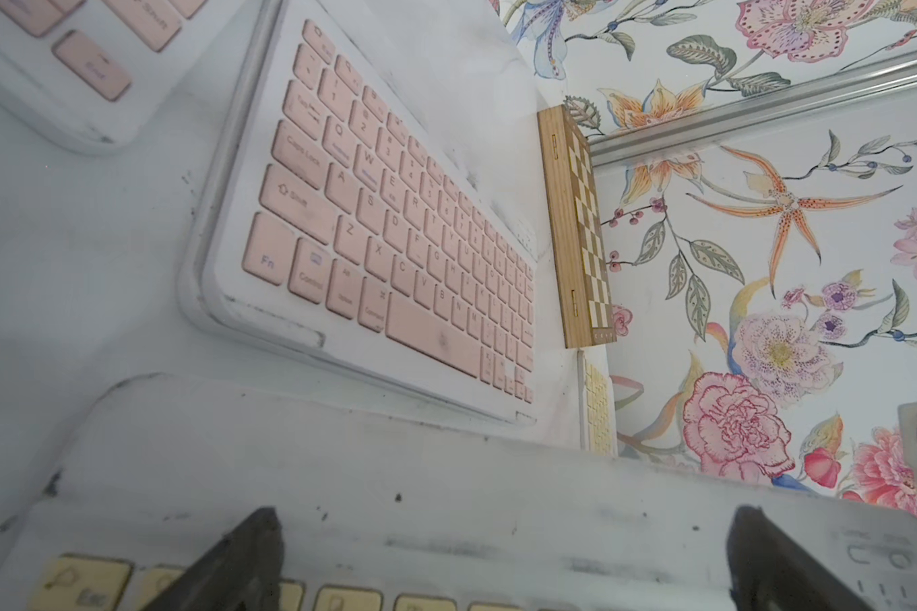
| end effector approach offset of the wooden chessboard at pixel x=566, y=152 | 42 cm |
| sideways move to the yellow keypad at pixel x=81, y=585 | Left by 8 cm |
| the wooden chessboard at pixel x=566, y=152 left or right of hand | Right |
